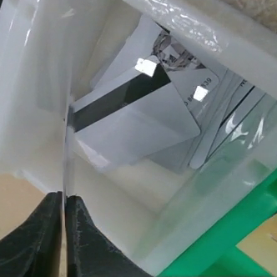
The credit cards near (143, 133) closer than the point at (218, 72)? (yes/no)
no
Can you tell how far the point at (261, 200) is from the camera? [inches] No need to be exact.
6
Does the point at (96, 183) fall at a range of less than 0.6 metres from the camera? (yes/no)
yes
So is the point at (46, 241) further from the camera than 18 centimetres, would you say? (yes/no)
no
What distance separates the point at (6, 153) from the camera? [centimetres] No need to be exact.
21
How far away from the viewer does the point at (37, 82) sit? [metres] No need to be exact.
0.18
